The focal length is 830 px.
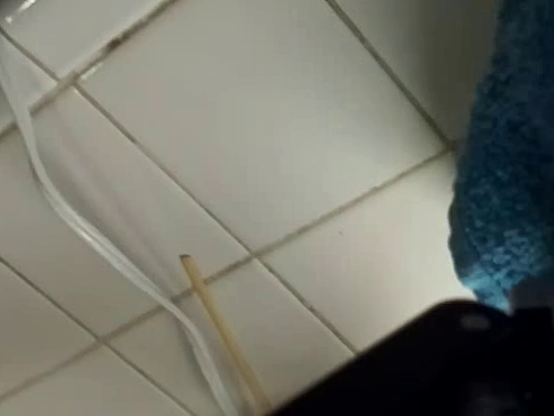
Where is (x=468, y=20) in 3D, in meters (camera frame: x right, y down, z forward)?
(0.066, -0.065, 0.281)

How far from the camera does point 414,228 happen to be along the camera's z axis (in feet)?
1.140

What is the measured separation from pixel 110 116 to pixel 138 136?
0.014 meters

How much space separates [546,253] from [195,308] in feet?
0.894

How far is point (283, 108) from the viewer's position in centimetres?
33.0

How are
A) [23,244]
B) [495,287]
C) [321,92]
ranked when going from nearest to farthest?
[495,287] → [321,92] → [23,244]

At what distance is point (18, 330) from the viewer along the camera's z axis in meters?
0.473

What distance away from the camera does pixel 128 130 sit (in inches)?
14.30

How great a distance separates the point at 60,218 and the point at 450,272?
16.5 cm

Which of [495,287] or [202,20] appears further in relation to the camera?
[202,20]

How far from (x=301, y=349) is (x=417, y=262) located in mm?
88

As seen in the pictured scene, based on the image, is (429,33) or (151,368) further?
(151,368)

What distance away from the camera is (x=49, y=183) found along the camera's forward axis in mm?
372

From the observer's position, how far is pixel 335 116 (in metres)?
0.325

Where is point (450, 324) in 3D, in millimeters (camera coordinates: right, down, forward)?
(24, 17, 117)

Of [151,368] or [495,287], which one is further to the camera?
[151,368]

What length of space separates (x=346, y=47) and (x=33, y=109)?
0.464ft

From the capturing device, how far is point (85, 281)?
0.433 meters

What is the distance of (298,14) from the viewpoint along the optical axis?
0.302 m

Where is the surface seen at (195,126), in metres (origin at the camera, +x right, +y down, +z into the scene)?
(-0.032, -0.033, 0.350)

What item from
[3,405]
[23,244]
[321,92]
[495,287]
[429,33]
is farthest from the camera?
[3,405]

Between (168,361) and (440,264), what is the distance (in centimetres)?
16.6

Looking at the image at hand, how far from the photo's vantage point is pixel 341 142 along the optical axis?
0.332m
